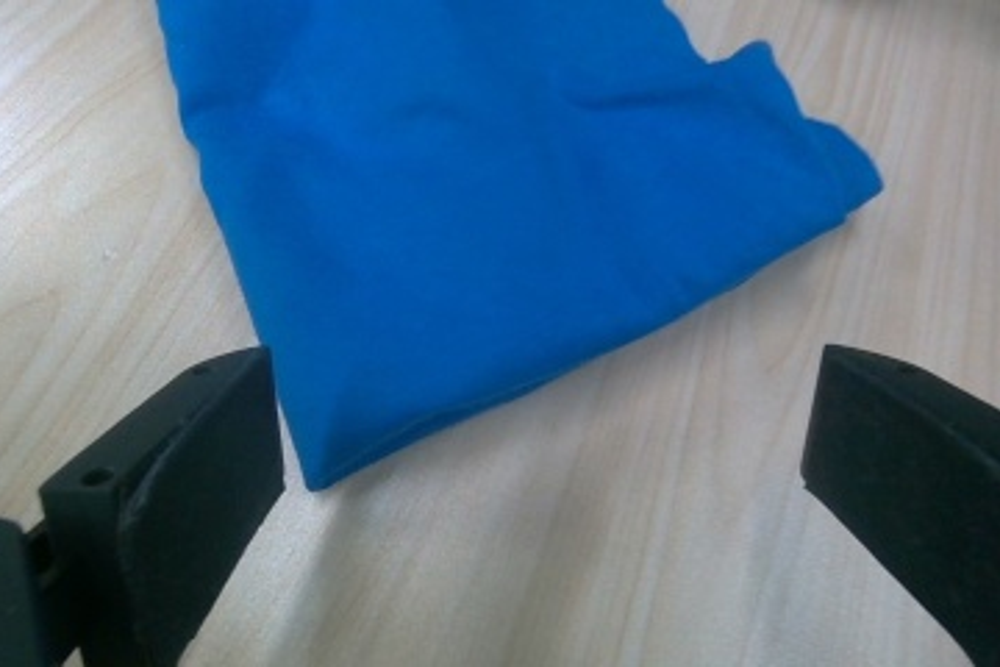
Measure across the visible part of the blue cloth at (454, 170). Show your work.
Real span ≈ 14.3 cm
Edge pixels: (229, 249), (772, 61)
Span in pixels = √((772 - 229)² + (249 - 61)²) = 575 px
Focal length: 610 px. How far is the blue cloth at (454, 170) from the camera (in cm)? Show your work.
Distance = focal length · real span / span in pixels = 610 · 14.3 / 575 = 15.2 cm
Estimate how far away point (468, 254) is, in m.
0.135
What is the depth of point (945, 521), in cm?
7.0
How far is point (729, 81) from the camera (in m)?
0.154
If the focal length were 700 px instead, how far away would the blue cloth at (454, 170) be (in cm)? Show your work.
Distance = focal length · real span / span in pixels = 700 · 14.3 / 575 = 17.4 cm
